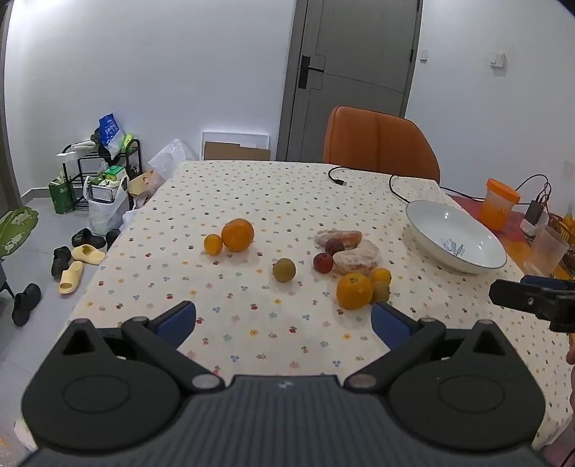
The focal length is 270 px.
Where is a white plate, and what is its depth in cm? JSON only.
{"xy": [446, 231], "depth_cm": 44.7}
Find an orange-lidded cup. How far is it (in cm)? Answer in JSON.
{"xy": [502, 197], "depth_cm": 47.8}
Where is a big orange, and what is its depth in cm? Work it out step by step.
Location: (238, 231)
Opposite edges: (226, 246), (249, 223)
Apparent size = √((249 − 226)² + (246 − 223)²) = 33 px
Real size ≈ 4.1 cm
Distance = focal length × real size ÷ apparent size = 270 × 4.1 ÷ 33 = 33.5 cm
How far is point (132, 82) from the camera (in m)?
1.374
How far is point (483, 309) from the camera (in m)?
0.287
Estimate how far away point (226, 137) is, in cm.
167.3
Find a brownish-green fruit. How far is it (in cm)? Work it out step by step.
Location: (284, 269)
Opposite edges: (275, 278), (293, 261)
Apparent size = √((293 − 275)² + (278 − 261)²) = 25 px
Real size ≈ 2.7 cm
Distance = focal length × real size ÷ apparent size = 270 × 2.7 ÷ 25 = 29.2 cm
